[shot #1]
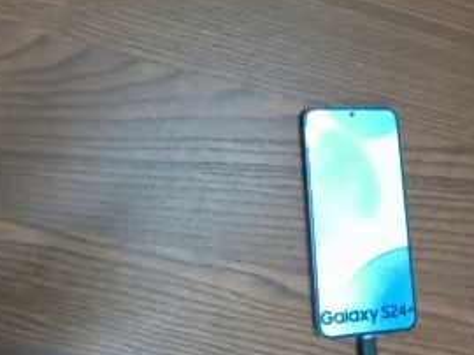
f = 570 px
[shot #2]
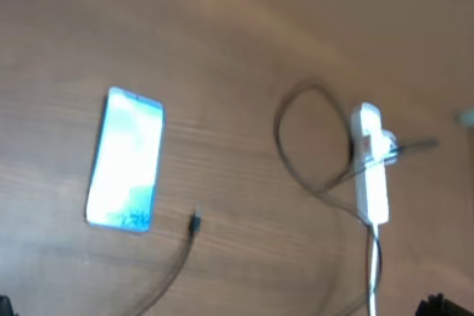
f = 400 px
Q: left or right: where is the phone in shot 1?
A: right
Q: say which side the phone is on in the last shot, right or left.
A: left
